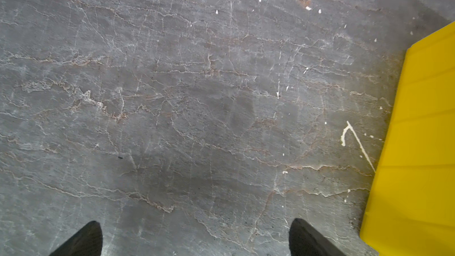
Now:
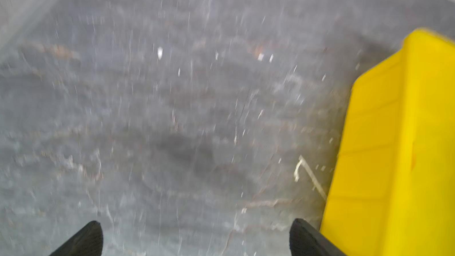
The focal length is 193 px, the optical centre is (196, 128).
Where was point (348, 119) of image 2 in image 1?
[403, 86]
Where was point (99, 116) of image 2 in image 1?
[123, 49]
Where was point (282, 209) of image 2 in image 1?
[326, 176]
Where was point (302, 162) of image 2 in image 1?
[350, 128]
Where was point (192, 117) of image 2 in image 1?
[230, 63]
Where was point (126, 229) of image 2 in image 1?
[151, 179]
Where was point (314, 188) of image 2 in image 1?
[362, 156]
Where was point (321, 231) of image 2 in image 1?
[368, 202]
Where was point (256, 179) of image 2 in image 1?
[299, 140]
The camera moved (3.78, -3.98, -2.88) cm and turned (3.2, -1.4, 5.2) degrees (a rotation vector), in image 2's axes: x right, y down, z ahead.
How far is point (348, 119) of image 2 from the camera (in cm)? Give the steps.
Match in image 1: (403, 86)
Lens distortion: small
Corrected for the turn = (403, 86) rotated by (-3.2, 1.4, -5.2) degrees = (406, 77)
Parallax in x = 406 - 348 = 58 px
Pixels from centre = 406 - 196 = 210 px
Depth = (focal length * move right - pixels from centre * move ahead) / parallax = (193 * 3.78 - 210 * (-2.88)) / 58 = (729.54 - (-604.8)) / 58 = 1334.34 / 58 = 23.0 cm
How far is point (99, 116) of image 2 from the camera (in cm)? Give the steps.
Match in image 1: (123, 49)
Lens distortion: small, but non-square pixels can throw off triangulation
Depth: about 21.1 cm
